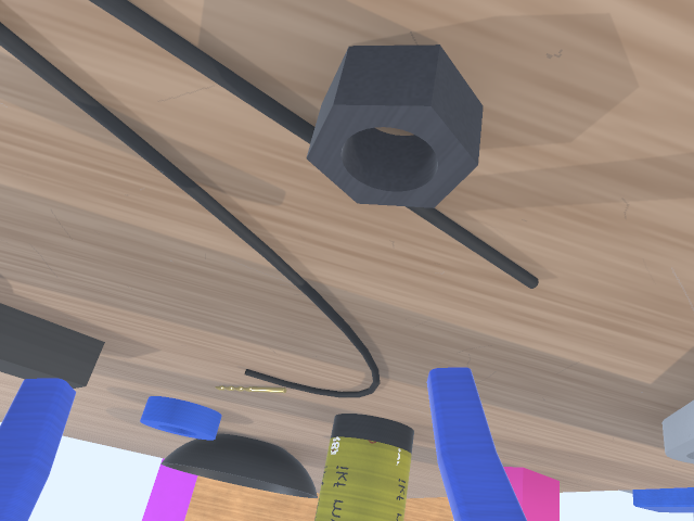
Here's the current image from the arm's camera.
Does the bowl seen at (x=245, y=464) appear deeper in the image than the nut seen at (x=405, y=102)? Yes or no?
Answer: yes
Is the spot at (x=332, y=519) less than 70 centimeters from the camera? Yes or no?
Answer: yes
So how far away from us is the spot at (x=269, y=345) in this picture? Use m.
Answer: From where the picture was taken, the spot at (x=269, y=345) is about 0.239 meters away.
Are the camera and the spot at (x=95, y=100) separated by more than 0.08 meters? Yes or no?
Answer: yes
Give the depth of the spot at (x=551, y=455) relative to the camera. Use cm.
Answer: The spot at (x=551, y=455) appears at a camera distance of 33.2 centimeters.
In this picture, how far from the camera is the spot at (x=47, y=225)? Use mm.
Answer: The spot at (x=47, y=225) is at a depth of 169 millimeters.
